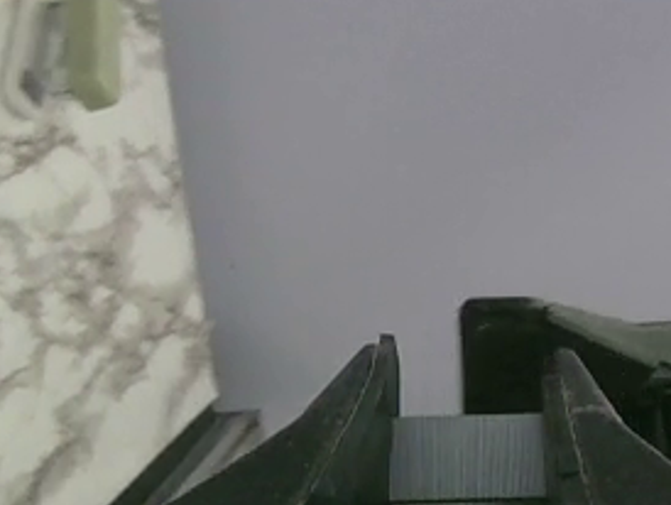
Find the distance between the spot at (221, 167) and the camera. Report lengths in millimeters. 762 mm from the camera.
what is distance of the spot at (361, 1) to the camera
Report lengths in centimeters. Somewhere near 72.2 cm.
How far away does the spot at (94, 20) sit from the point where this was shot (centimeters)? Close to 51.2 cm.
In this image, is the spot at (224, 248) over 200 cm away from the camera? no
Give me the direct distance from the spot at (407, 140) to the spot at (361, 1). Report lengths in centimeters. 10.9 cm or so.
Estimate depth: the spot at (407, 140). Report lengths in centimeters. It's about 73.3 cm away.
